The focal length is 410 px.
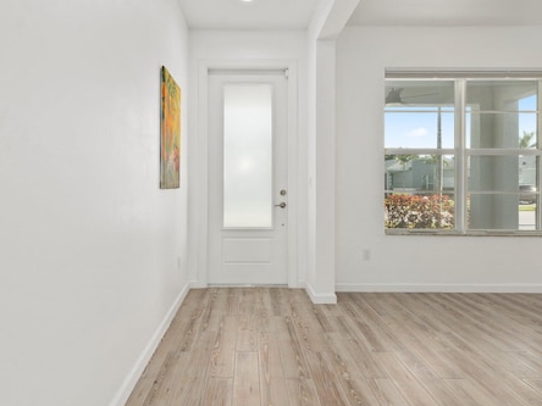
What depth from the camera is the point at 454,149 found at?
434 centimetres

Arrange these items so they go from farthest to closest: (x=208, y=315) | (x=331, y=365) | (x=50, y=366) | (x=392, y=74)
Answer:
(x=392, y=74)
(x=208, y=315)
(x=331, y=365)
(x=50, y=366)

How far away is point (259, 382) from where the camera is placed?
89.6 inches

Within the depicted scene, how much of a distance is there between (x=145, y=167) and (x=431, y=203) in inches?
124

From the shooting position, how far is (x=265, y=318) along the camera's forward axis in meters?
3.32

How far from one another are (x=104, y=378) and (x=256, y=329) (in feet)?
4.81

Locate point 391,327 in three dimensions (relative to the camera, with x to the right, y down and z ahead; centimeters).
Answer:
(91, 95, 322)

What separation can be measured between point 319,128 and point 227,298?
1.82m

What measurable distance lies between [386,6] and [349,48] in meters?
0.57

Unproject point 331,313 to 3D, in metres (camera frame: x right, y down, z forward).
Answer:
(0.50, 0.93, 3.51)

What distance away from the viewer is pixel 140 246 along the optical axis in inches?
90.6

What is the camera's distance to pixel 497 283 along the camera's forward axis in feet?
14.3

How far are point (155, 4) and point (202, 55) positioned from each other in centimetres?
151

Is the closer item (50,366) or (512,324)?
(50,366)

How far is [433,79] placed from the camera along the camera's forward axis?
4258 mm

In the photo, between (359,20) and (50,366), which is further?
(359,20)

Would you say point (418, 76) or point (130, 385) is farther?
point (418, 76)

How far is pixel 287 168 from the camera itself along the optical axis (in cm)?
429

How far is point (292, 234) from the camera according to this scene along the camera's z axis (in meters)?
4.30

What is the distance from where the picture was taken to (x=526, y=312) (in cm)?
372

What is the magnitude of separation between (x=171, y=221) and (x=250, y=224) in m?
1.25

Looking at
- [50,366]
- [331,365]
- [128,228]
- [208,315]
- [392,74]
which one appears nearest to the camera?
[50,366]

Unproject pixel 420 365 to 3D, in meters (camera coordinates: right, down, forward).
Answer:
(0.90, 0.98, 2.56)
